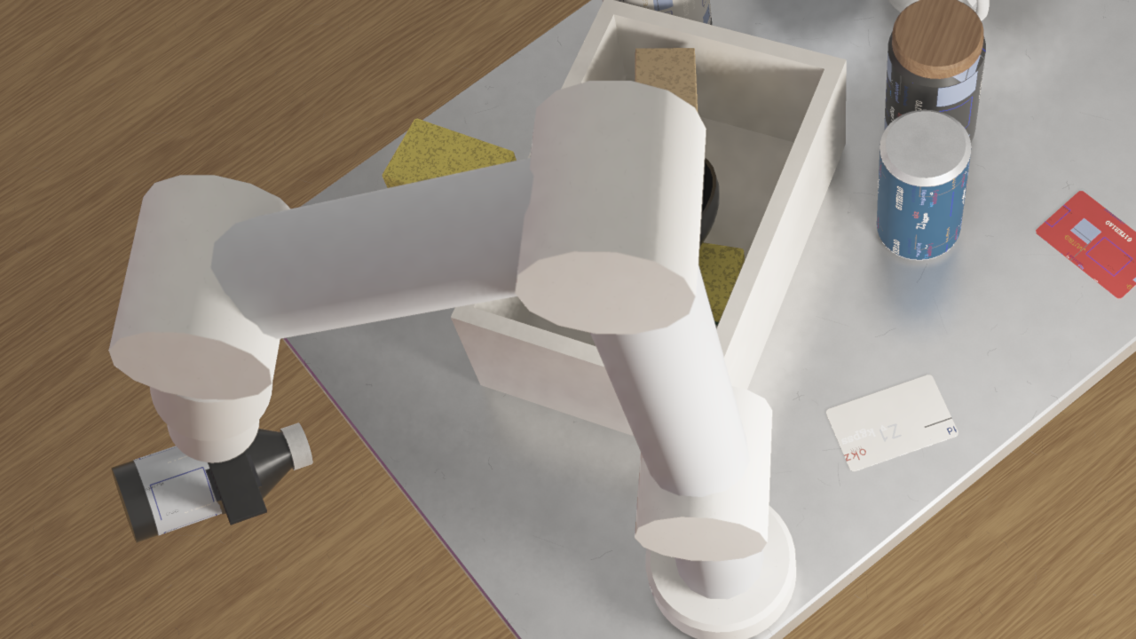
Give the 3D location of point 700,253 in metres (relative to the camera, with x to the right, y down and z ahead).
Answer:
(0.104, -0.052, 1.343)

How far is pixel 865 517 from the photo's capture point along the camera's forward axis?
4.152 feet

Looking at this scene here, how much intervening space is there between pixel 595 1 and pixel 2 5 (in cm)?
141.8

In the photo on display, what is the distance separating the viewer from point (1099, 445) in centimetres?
205.4

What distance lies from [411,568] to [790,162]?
1000 mm

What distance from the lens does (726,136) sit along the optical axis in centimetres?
142.7

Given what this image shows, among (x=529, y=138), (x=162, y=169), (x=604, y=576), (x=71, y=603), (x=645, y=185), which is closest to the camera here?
(x=645, y=185)

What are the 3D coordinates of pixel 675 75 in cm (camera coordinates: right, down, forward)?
(8.3, -18.8, 131.9)

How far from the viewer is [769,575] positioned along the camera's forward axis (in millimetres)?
1220

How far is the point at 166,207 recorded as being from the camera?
2.847 ft

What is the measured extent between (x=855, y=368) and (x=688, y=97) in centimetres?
24.5

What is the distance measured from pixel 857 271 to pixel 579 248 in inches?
25.77

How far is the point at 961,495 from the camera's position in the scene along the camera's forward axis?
205.0 centimetres

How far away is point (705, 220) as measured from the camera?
1265mm

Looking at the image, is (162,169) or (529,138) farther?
(162,169)

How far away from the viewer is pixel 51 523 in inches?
86.64

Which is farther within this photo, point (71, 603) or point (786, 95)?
point (71, 603)
